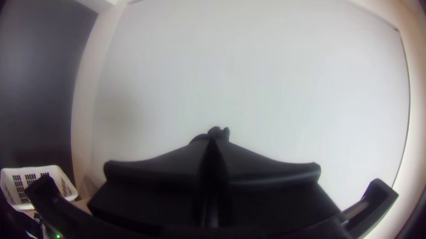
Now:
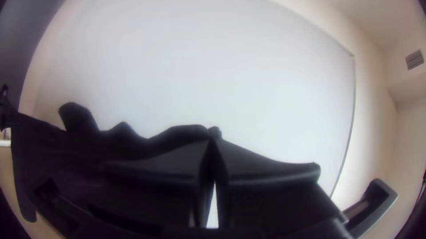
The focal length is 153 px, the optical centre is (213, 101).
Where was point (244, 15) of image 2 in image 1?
[302, 13]
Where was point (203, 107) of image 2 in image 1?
[291, 128]
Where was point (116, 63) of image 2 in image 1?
[181, 97]
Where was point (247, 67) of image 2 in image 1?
[324, 75]
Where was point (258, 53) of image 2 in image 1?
[330, 56]
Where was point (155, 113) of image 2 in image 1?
[242, 144]
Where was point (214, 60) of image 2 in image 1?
[292, 74]
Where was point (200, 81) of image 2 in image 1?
[283, 101]
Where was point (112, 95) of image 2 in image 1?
[188, 133]
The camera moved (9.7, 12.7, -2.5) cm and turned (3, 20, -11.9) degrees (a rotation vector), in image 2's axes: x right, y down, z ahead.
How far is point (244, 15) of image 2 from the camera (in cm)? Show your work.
Same point in image 1: (302, 13)
Lens distortion: too large to triangulate
Depth by eye ~ 59.8 cm
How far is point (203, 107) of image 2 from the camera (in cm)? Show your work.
Same point in image 1: (291, 128)
Lens distortion: too large to triangulate
Depth by eye ~ 52.3 cm
